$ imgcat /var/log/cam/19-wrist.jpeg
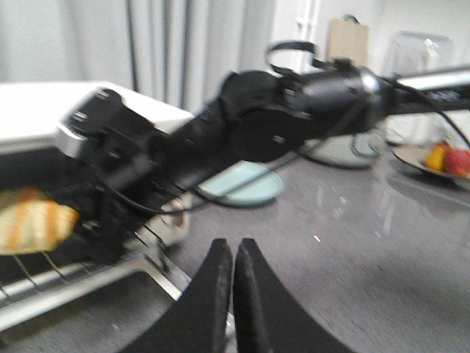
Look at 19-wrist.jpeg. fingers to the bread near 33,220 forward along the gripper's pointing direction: 21 cm.
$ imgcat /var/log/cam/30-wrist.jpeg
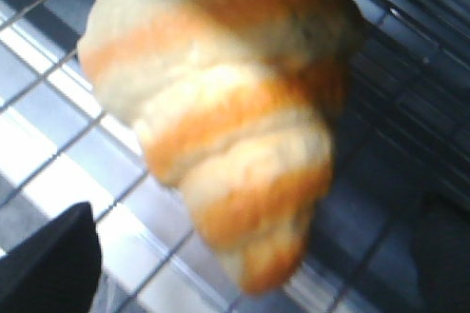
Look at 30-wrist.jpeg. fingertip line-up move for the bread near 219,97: Left by 1 cm, up by 3 cm.
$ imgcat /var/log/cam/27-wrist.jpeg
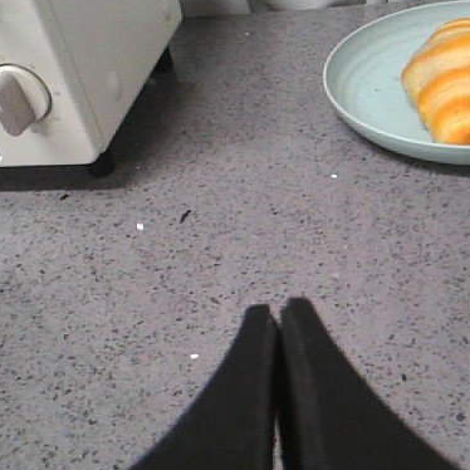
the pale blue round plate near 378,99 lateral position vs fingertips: Right by 7 cm.
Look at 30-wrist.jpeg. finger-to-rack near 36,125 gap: 11 cm.
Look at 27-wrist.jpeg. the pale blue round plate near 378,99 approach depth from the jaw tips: 33 cm.
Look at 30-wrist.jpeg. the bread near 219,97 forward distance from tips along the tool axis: 2 cm.
